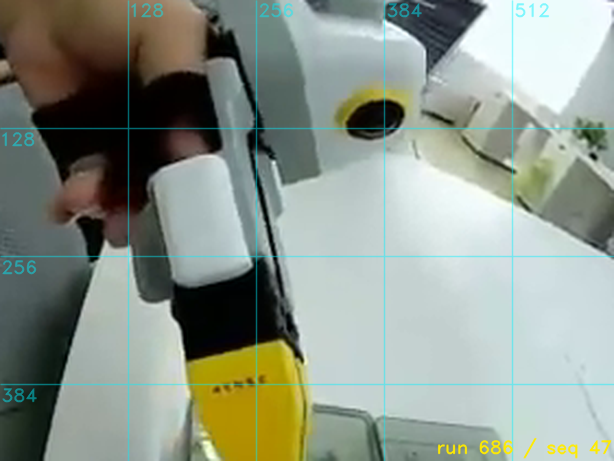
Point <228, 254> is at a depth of 0.111 m.
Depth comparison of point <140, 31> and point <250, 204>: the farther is point <140, 31>.
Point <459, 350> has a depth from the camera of 0.450 m.
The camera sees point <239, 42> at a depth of 0.136 m.
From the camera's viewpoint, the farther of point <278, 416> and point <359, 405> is point <359, 405>.
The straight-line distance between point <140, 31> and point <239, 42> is 0.036 m.
